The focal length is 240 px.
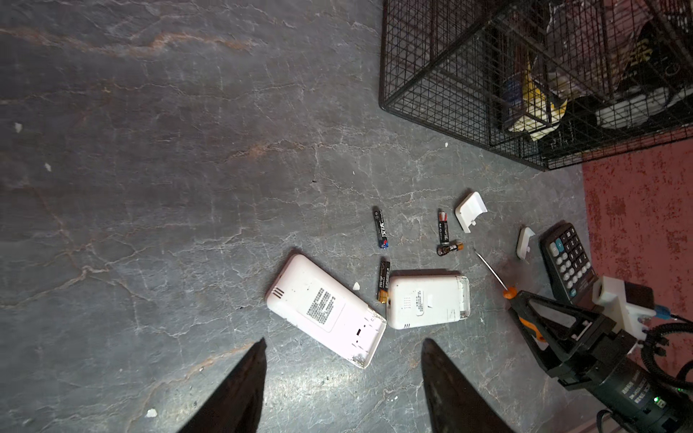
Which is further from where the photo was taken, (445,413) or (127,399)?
(127,399)

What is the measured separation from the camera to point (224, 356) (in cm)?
20.7

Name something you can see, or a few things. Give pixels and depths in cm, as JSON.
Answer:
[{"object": "angled remote", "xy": [322, 307], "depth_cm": 23.3}, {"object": "white cover", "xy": [470, 209], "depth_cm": 36.2}]

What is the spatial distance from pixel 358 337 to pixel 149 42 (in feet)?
1.03

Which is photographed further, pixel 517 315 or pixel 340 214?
pixel 517 315

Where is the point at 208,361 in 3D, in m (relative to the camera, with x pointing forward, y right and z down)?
(0.201, -0.112, 0.113)

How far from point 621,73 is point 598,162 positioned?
1.186ft

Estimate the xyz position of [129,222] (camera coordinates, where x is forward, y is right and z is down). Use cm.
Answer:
(18.8, -16.6, 0.6)

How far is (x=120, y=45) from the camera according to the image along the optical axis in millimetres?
198

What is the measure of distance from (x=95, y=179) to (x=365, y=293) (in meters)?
0.25

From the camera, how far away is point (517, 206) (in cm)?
43.0

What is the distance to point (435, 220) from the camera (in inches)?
13.26

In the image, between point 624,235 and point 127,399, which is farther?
point 624,235

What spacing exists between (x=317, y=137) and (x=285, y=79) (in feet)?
0.21

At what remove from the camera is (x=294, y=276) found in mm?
226

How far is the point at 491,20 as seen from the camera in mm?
185

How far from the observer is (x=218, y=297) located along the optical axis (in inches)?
8.27

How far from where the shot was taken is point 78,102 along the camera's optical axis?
0.599 ft
